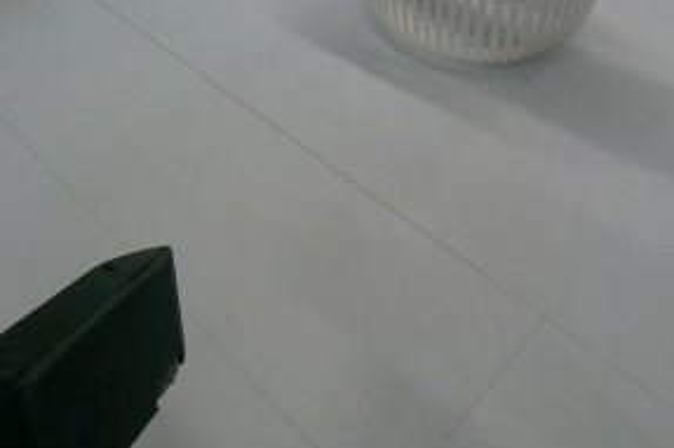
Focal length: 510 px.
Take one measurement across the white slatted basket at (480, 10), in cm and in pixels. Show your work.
True span ≈ 10.5 cm
Opposite edges: (376, 10), (588, 10)
Span in the image = 588 − 376 = 212 px
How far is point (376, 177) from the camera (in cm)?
23.7
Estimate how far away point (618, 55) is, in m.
0.259
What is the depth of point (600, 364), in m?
0.185
